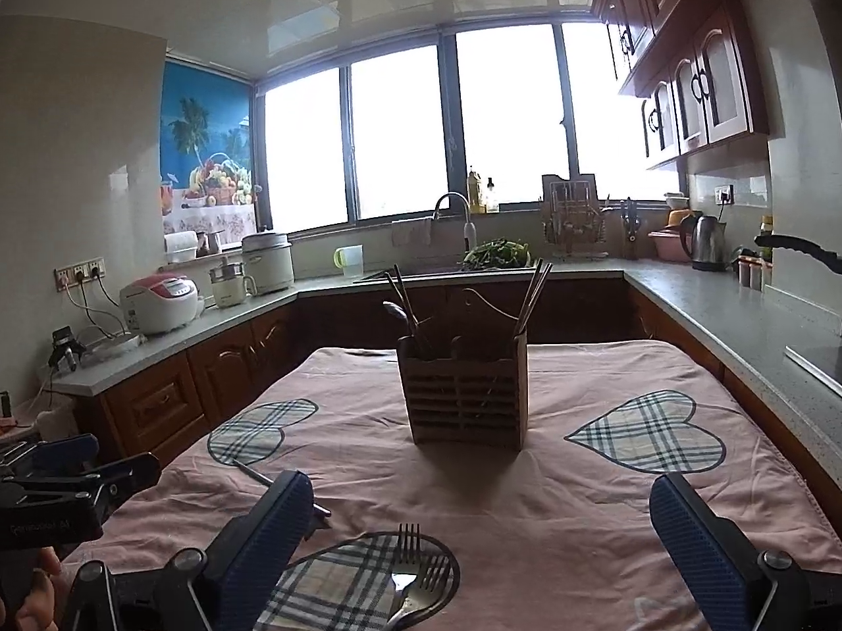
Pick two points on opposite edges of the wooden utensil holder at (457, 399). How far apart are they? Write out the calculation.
Real size ≈ 15.1 cm
Edge pixels: (404, 394), (527, 391)
Size in pixels = √((527 − 404)² + (394 − 391)²) = 123 px
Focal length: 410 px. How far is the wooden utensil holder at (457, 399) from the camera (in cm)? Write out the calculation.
Depth = focal length × real size ÷ size in pixels = 410 × 15.1 ÷ 123 = 50.3 cm
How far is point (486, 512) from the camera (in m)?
0.370
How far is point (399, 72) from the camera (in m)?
1.999
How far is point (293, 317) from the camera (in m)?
1.692
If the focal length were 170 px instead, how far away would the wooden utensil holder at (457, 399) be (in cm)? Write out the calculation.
Depth = focal length × real size ÷ size in pixels = 170 × 15.1 ÷ 123 = 20.9 cm
